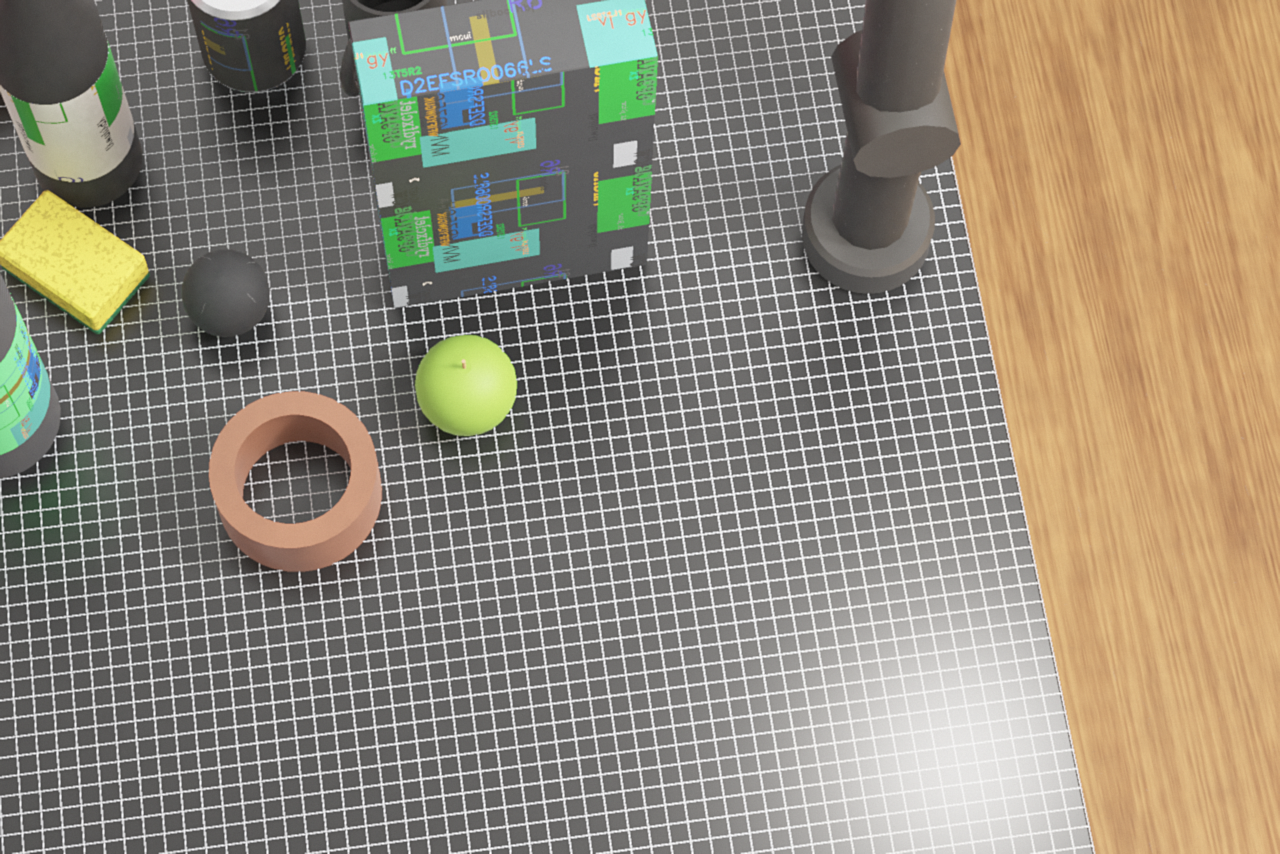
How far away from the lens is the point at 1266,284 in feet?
9.448

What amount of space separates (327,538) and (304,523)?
0.018 metres

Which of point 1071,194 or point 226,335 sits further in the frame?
point 1071,194

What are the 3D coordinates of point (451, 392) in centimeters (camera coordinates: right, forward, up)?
(-12.3, 181.7, 2.3)

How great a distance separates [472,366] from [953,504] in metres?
0.334

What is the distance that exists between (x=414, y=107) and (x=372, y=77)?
30 mm

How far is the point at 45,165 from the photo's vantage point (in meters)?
1.872

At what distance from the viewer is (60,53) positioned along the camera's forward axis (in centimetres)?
174.4

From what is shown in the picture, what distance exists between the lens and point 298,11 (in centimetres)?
191.8

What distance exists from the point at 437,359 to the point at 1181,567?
45.98 inches

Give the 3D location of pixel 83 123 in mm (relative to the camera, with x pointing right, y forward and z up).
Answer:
(-364, 1819, 198)

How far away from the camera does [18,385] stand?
1756mm

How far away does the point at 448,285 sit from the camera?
74.13 inches

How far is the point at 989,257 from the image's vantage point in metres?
2.885

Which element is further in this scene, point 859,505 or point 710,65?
point 710,65

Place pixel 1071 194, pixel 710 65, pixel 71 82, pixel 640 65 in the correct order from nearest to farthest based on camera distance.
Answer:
pixel 640 65
pixel 71 82
pixel 710 65
pixel 1071 194

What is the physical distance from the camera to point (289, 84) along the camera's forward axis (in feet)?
6.440

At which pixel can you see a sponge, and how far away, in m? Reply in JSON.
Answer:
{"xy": [72, 262], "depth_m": 1.875}
